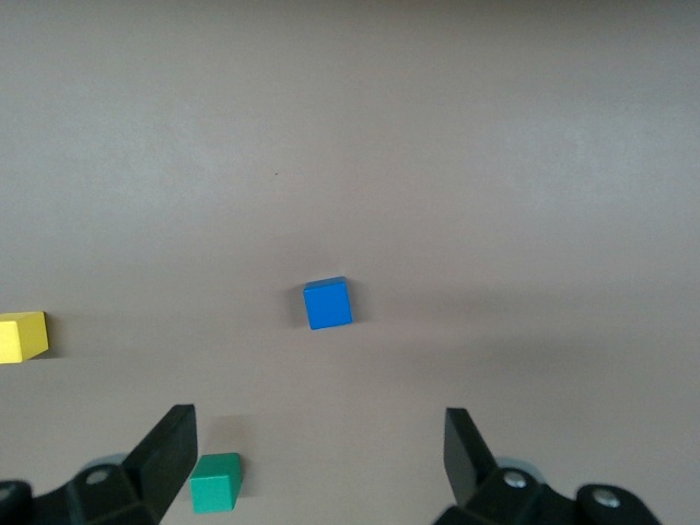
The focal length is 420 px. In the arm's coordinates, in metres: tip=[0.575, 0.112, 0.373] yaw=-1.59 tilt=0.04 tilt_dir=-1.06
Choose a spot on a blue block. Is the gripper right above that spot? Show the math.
Blue block: at (326, 298)
Going straight down, the gripper lands at: (330, 288)
Error right in the image ≈ -0.005 m
Error up in the image ≈ -0.011 m
Image right, in the arm's axes = (cos(yaw), sin(yaw)) = (cos(-1.59), sin(-1.59)) = (-0.019, -1.000)
Image up, in the arm's axes = (-sin(yaw), cos(yaw)) = (1.000, -0.019)
Move = error right × image right + error up × image up = -0.005 × (-0.019, -1.000) + (-0.011) × (1.000, -0.019) = (-0.011, 0.005) m
Target = tip + move = (0.575, 0.112) + (-0.011, 0.005) = (0.564, 0.117) m
Distance to move = √((-0.011)² + 0.005²) = 0.012 m
Lined up (within 0.02 m)? 0.012 < 0.02, so yes
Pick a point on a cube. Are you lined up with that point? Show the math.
Cube: at (214, 480)
Going straight down, the gripper lands at: (330, 288)
Error right in the image ≈ -0.146 m
Error up in the image ≈ -0.238 m
Image right, in the arm's axes = (cos(yaw), sin(yaw)) = (cos(-1.59), sin(-1.59)) = (-0.019, -1.000)
Image up, in the arm's axes = (-sin(yaw), cos(yaw)) = (1.000, -0.019)
Move = error right × image right + error up × image up = -0.146 × (-0.019, -1.000) + (-0.238) × (1.000, -0.019) = (-0.235, 0.151) m
Target = tip + move = (0.575, 0.112) + (-0.235, 0.151) = (0.340, 0.263) m
Distance to move = √((-0.235)² + 0.151²) = 0.279 m
Lined up (within 0.02 m)? 0.279 ≥ 0.02, so no
